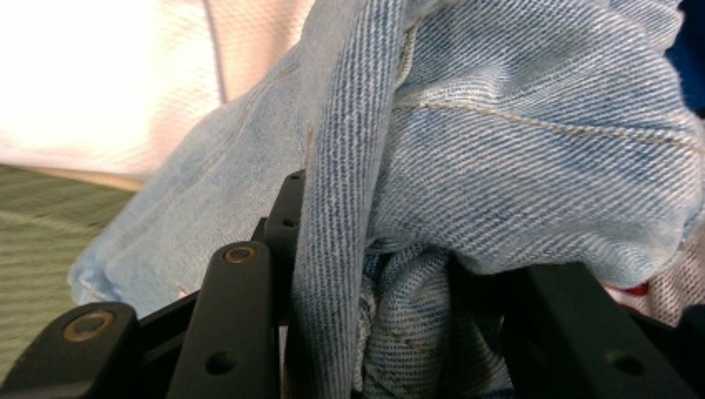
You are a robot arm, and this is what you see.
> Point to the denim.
(499, 167)
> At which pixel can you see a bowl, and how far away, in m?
can't see any bowl
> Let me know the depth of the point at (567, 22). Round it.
0.06 metres
